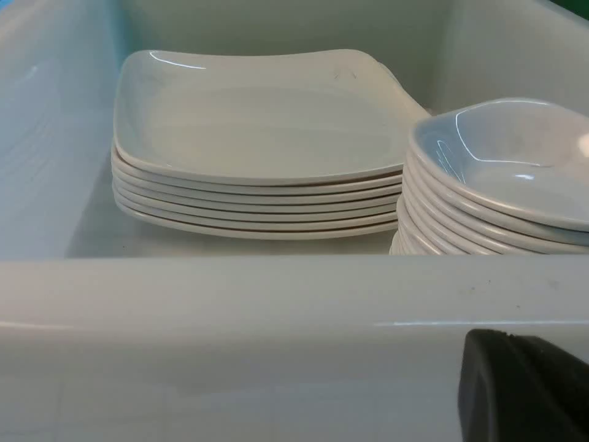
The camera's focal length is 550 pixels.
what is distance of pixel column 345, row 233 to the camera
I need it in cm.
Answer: 36.8
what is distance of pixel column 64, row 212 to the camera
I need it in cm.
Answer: 38.1
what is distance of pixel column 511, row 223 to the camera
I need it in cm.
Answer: 22.8
